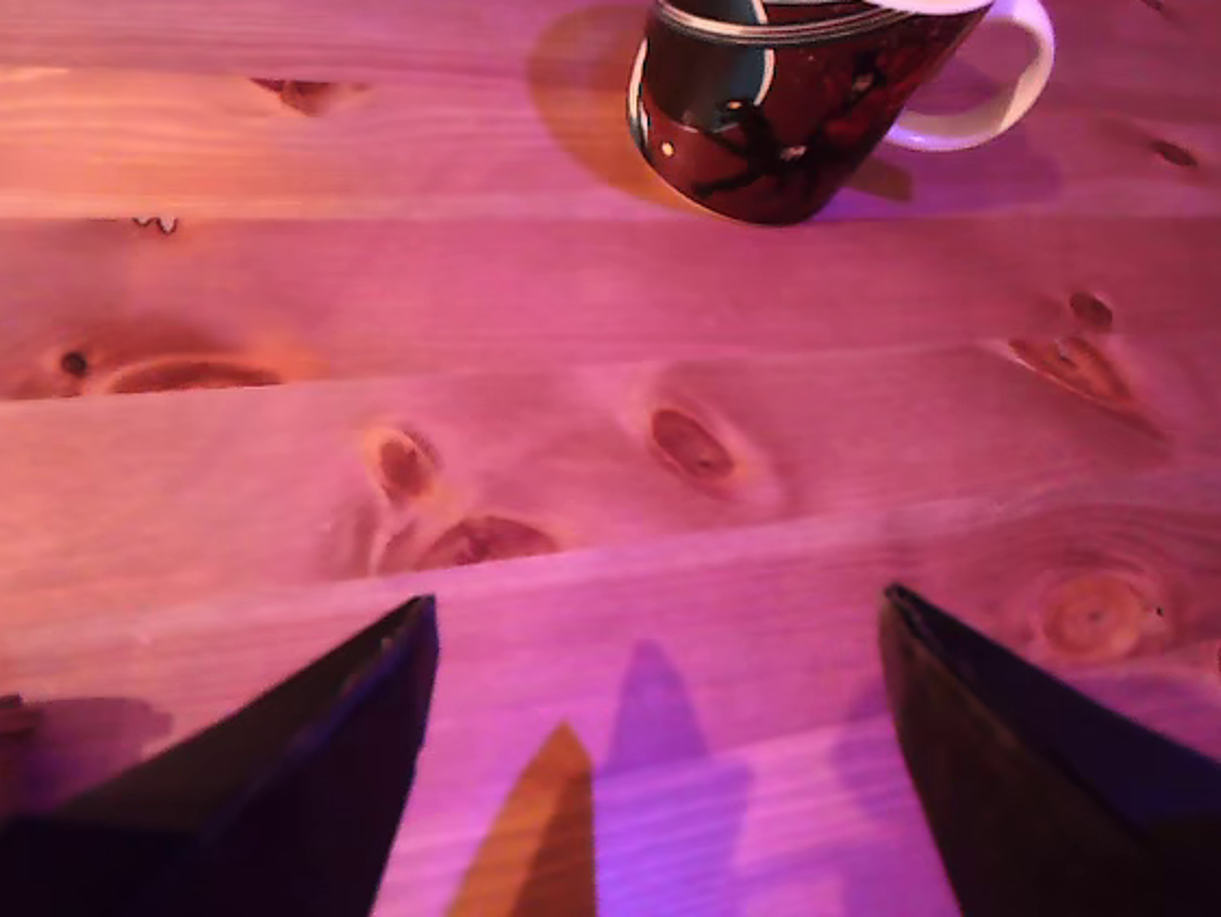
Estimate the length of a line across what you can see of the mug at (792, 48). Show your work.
Physical size ≈ 10.6 cm
Endpoints: (639, 48), (1052, 48)
Apparent size = 1052 - 639 = 413 px
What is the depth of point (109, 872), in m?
0.066
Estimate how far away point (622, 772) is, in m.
0.188
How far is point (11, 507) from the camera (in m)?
0.182
